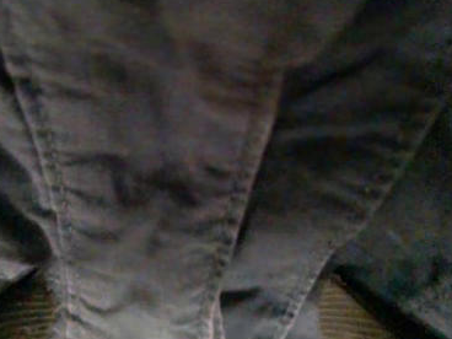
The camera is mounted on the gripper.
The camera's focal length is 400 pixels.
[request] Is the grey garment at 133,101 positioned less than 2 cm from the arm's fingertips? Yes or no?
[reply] no
